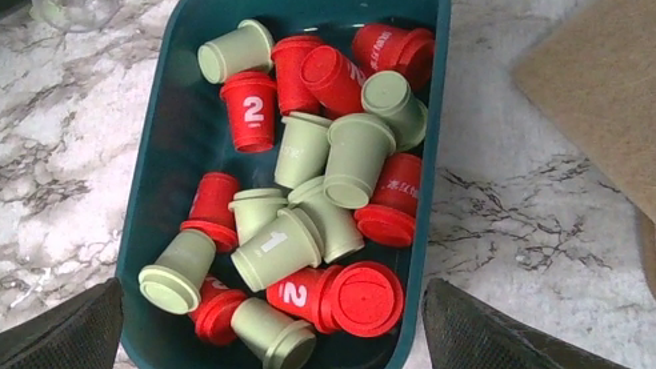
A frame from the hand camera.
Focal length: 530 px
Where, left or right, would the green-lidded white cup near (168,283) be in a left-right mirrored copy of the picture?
right

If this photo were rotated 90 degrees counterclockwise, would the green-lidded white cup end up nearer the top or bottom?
bottom

